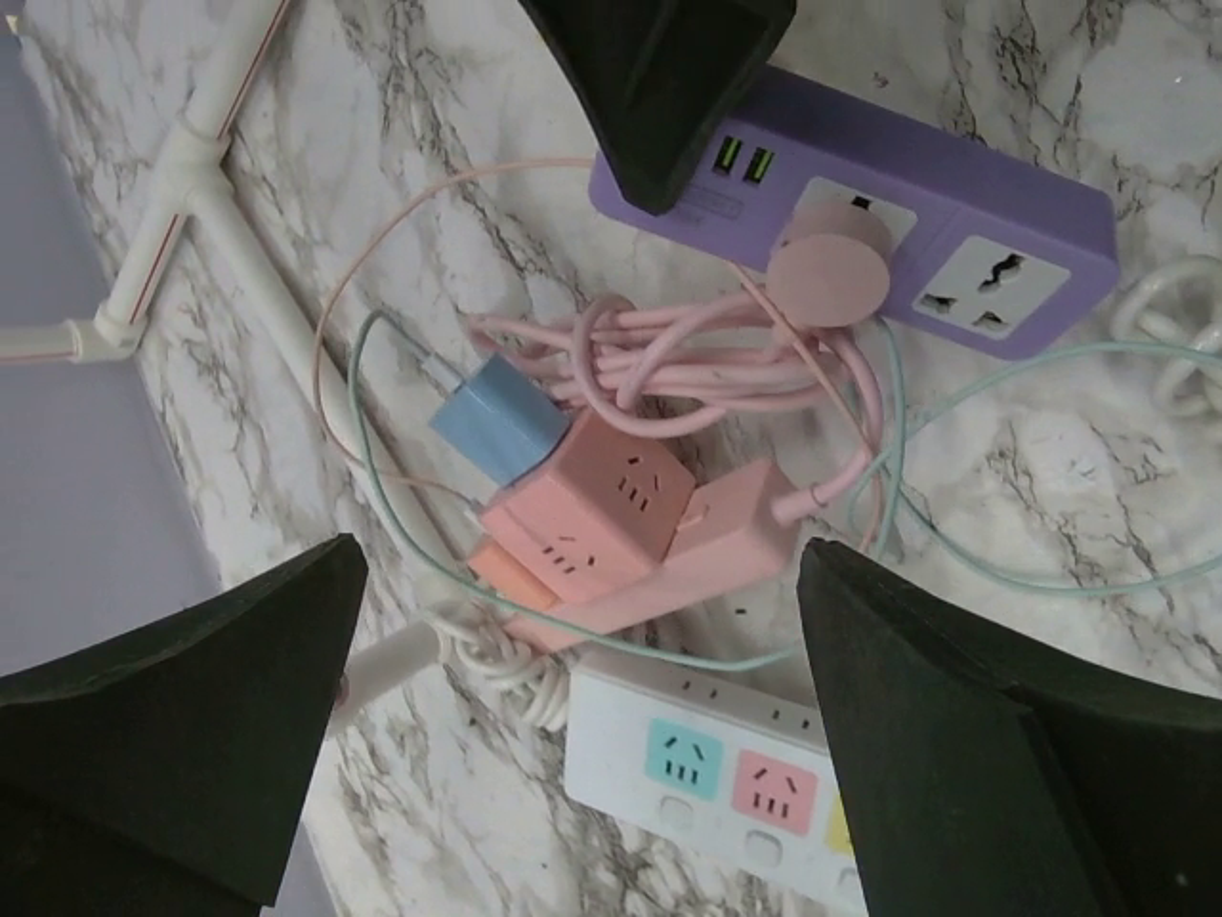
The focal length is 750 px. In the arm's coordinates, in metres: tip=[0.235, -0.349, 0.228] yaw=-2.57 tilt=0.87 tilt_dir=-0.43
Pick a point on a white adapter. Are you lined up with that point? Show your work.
White adapter: at (718, 765)
Where the gripper would land, going straight down: (867, 439)
Offset right in the picture ≈ -0.044 m
Offset up in the picture ≈ -0.142 m
Picture right, in the arm's axes = (cos(yaw), sin(yaw)) = (cos(-2.57), sin(-2.57)) = (-0.841, -0.541)
Picture up, in the arm's axes = (-sin(yaw), cos(yaw)) = (0.541, -0.841)
Move = offset right × picture right + offset up × picture up = -0.044 × (-0.841, -0.541) + (-0.142) × (0.541, -0.841) = (-0.040, 0.143) m
Goal = tip + move = (0.235, -0.349) + (-0.040, 0.143) = (0.195, -0.206) m
Distance to move = √((-0.040)² + 0.143²) = 0.148 m
Lined up (within 0.02 m)? 0.148 ≥ 0.02, so no
